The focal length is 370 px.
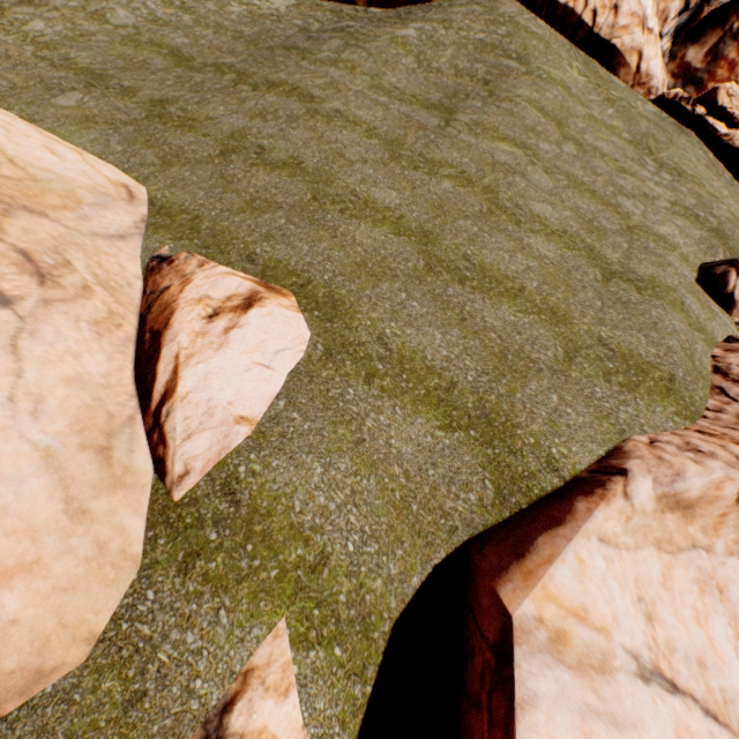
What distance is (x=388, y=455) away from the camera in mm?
4824

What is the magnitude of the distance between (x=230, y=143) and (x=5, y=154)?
468cm

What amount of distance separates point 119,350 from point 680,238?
14.3 metres

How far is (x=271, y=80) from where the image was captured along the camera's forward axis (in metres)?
11.8

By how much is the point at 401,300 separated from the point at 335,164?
4.87 meters

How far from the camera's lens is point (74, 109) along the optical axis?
10047mm

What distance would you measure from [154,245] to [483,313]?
6210 mm

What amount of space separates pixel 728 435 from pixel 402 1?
24.3 meters

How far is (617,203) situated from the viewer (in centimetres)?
1087

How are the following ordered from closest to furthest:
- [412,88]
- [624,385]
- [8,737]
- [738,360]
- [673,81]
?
[8,737] → [624,385] → [738,360] → [412,88] → [673,81]

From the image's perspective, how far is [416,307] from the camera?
654cm

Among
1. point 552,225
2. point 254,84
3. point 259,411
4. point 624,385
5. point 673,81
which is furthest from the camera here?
point 673,81

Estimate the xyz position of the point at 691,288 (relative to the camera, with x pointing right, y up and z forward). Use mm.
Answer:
(7976, 2019, 9164)

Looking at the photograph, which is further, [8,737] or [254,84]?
[254,84]

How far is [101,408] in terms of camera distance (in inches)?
174

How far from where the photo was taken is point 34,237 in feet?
17.7

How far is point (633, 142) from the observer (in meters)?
14.2

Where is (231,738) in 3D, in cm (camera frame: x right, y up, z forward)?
(-108, -288, 288)

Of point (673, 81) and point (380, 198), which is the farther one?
point (673, 81)

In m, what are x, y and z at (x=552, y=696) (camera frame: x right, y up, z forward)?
(1.45, -2.59, 2.92)

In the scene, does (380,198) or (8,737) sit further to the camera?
(380,198)

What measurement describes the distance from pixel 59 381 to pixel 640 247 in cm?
1229

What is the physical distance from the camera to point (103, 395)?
455cm
